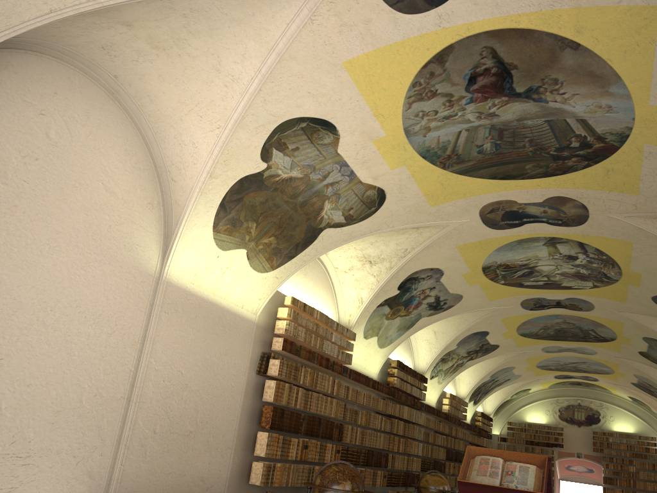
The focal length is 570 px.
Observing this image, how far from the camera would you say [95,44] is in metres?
8.13

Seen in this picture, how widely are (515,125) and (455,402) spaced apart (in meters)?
19.6

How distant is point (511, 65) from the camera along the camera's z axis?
28.5ft

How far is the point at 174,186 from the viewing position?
394 inches

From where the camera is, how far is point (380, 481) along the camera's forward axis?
58.9ft

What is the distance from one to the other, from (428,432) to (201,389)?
14277mm

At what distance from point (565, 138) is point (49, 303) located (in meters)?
8.96

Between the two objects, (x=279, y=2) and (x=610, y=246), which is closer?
(x=279, y=2)

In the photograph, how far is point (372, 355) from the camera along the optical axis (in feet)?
60.8

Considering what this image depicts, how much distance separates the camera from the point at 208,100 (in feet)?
29.7

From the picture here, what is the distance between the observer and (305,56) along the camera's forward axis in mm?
8487

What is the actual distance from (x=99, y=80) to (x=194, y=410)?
6020 mm

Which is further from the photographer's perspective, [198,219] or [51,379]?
[198,219]

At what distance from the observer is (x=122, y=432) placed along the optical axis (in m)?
9.18

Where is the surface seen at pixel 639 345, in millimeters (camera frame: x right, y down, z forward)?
(12062, 3398, 22029)

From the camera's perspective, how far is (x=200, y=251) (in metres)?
10.6

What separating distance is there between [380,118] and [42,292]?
6096 millimetres

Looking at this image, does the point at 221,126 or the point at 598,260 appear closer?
the point at 221,126

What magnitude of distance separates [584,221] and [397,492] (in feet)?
34.1

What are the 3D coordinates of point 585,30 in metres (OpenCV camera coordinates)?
(3.47, -3.07, 7.68)

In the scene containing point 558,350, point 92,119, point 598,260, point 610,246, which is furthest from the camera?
point 558,350

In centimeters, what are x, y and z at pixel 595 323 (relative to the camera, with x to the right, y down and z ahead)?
(1005, 246, 2145)

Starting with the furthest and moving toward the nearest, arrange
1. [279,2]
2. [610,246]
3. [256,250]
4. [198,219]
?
[610,246]
[256,250]
[198,219]
[279,2]
